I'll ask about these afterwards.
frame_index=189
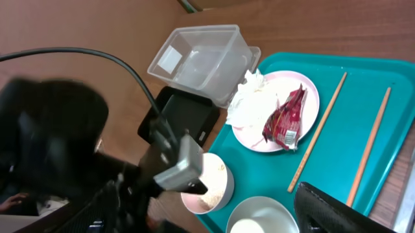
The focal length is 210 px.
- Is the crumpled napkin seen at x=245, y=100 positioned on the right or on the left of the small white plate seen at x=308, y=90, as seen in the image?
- left
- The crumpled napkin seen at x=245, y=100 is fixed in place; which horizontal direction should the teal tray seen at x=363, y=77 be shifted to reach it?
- left
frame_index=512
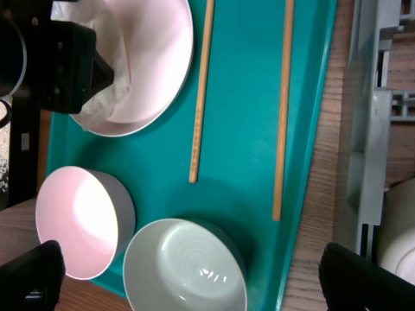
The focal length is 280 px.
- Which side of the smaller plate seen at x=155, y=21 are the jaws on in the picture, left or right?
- right
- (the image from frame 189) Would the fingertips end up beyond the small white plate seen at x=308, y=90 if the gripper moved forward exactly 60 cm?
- yep
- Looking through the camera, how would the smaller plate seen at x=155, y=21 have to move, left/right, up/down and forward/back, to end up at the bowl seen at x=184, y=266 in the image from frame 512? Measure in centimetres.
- 3.1 cm to the right, 25.5 cm down and 0.3 cm back
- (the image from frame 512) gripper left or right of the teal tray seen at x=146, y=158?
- right
